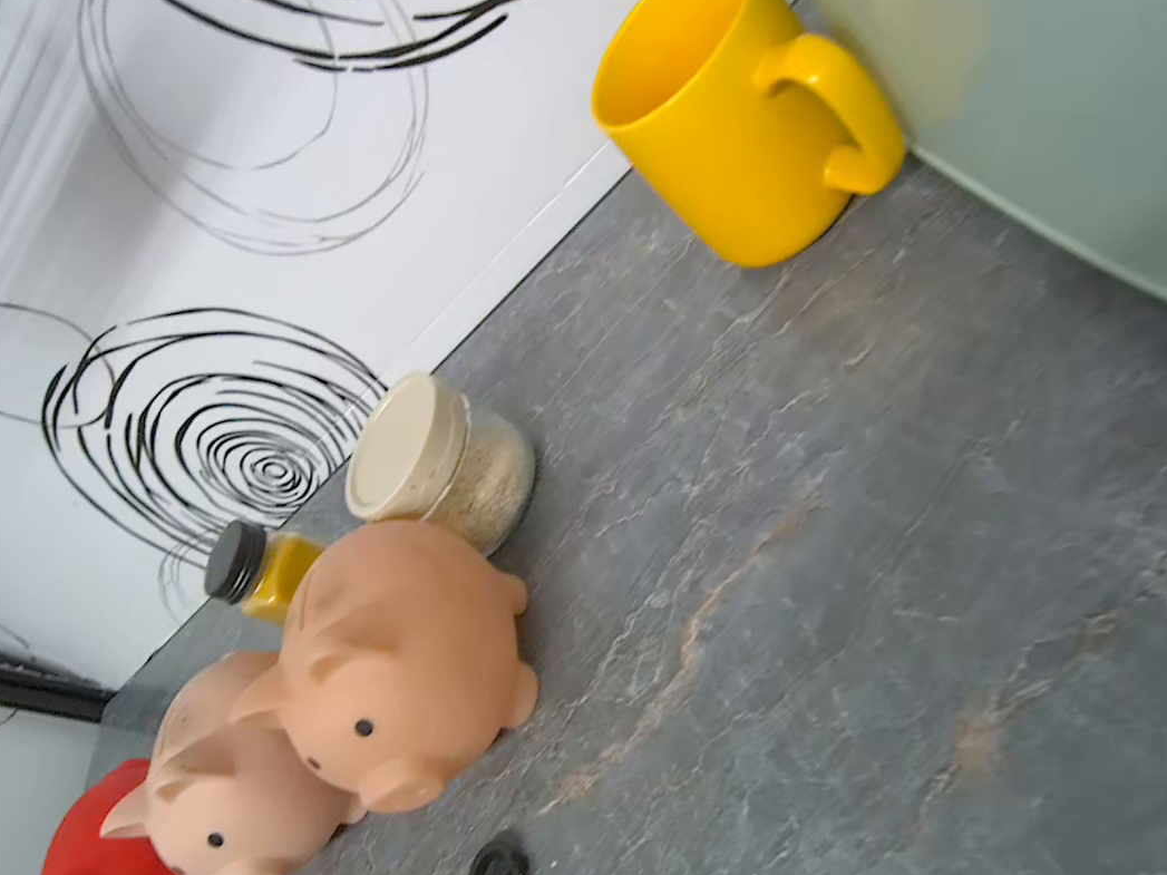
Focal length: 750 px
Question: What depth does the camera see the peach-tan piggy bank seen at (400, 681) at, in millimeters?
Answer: Roughly 297 millimeters

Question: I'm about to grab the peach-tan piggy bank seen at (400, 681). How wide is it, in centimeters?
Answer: Roughly 10.4 centimeters

